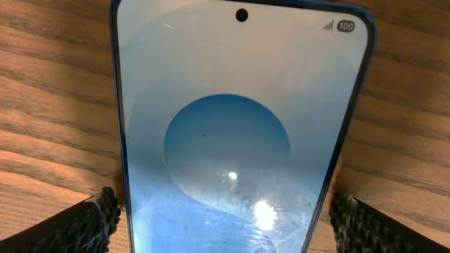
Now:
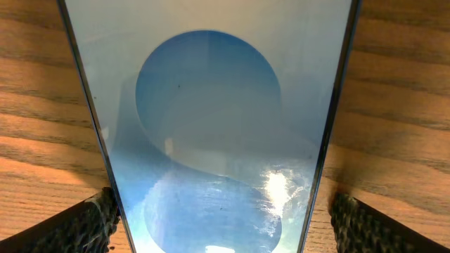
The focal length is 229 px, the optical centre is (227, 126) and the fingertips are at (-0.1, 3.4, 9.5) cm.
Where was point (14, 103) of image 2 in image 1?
[50, 131]
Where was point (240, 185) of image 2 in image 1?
[244, 222]
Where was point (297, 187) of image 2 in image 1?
[295, 229]
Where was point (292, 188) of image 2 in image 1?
[291, 229]
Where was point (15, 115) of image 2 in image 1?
[48, 141]
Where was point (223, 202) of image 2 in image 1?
[227, 236]
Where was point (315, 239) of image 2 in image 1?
out of view
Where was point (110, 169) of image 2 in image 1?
[128, 191]
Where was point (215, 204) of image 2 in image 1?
[219, 238]
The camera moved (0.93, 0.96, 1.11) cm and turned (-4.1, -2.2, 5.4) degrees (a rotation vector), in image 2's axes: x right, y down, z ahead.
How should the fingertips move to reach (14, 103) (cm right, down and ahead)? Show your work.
Match in image 1: (50, 131)
Lens distortion: small
Corrected for the turn = (50, 131) rotated by (4.1, 2.2, -5.4) degrees = (64, 130)
Disparity in x = 64 - 14 = 50 px
Pixels from centre = 64 - 227 = -163 px
Depth = (focal length * move right - pixels from centre * move ahead) / disparity = (229 * 0.93 - (-163) * 1.11) / 50 = (212.97 - (-180.93)) / 50 = 393.9 / 50 = 7.9 cm
Right of the camera = (x - centre x) * depth / focal length = (14 - 227) * 7.9 / 229 = -7.3 cm
Down from the camera = (y - centre y) * depth / focal length = (103 - 126) * 7.9 / 229 = -0.8 cm
From the fingertips = (right, down, depth) - fingertips = (-7.3, -0.8, 7.9) - (-0.1, 3.4, 9.5) = (-7.2, -4.2, -1.6) cm
Would closing now pinch that exact spot? no
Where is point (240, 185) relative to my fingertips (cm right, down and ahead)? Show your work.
Match in image 1: (244, 222)
Lens distortion: small
Corrected for the turn = (244, 222) rotated by (4.1, 2.2, -5.4) degrees = (260, 201)
Disparity in x = 260 - 240 = 20 px
Pixels from centre = 260 - 227 = 33 px
Depth = (focal length * move right - pixels from centre * move ahead) / disparity = (229 * 0.93 - 33 * 1.11) / 20 = (212.97 - 36.63) / 20 = 176.34 / 20 = 8.8 cm
Right of the camera = (x - centre x) * depth / focal length = (240 - 227) * 8.8 / 229 = 0.5 cm
Down from the camera = (y - centre y) * depth / focal length = (185 - 126) * 8.8 / 229 = 2.3 cm
From the fingertips = (right, down, depth) - fingertips = (0.5, 2.3, 8.8) - (-0.1, 3.4, 9.5) = (0.6, -1.1, -0.7) cm
Would closing now pinch that exact spot? maybe
